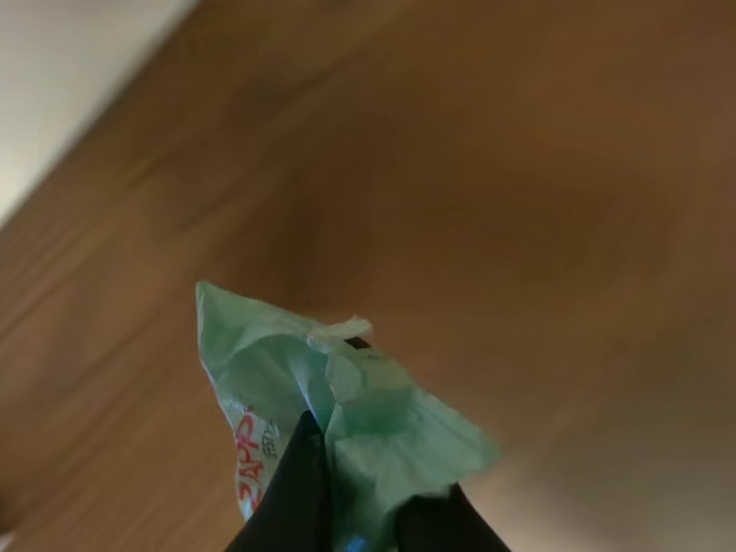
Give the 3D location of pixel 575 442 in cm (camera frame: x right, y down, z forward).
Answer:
(11.5, 9.2, 27.9)

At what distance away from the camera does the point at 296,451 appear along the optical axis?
0.255ft

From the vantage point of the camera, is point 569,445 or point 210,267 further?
point 210,267

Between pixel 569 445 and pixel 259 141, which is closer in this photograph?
pixel 569 445

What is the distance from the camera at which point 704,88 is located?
28.8 centimetres

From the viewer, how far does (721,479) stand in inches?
10.69

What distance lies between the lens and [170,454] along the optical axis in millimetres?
298

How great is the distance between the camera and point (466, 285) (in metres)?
0.291

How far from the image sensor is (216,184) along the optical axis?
30.8cm

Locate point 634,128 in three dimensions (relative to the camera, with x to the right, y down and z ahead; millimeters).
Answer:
(153, -85, 290)

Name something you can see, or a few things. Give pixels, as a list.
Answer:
- pale green packet (324, 400)

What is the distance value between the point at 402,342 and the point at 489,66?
17.3 cm

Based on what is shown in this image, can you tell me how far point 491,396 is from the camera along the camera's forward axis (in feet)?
0.935

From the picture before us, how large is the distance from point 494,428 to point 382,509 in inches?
9.08

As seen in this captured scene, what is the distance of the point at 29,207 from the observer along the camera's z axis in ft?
1.030

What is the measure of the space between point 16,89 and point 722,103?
392 mm

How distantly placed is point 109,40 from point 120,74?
0.076 feet
